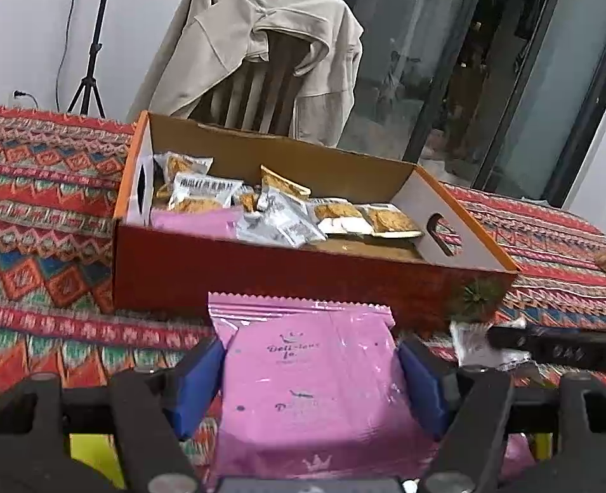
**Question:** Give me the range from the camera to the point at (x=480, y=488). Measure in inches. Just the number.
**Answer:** 2.3

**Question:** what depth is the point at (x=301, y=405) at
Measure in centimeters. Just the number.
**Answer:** 12.4

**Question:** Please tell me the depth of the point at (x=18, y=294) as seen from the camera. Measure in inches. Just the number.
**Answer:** 11.3

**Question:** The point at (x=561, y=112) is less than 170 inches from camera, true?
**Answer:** Yes.

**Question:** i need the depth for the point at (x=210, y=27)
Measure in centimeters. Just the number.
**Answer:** 111.7

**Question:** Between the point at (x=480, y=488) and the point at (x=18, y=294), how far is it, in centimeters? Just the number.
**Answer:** 31.8

